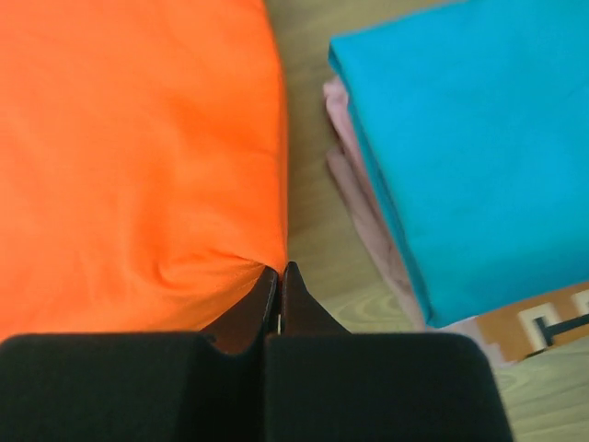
How far away from the viewer does the surface at <351, 157> sit? Round it.
27 cm

How far away from the viewer does the surface at <517, 109> sit? Round it.
21 cm

How far away from the viewer does the surface at <333, 24> sit? Round it.
31 cm

How far away from the viewer does the surface at <80, 268> sit? Round it.
27 cm

How far away from the viewer does the surface at <524, 303> sit? Round it.
24 cm

How far away from the viewer does the surface at <32, 138> sit? Round it.
27 cm

Depth estimate for the surface at <173, 92>, please. Round it.
25 cm

how far is the surface at <173, 92> from the surface at <333, 24> in real life
Round it.
16 cm

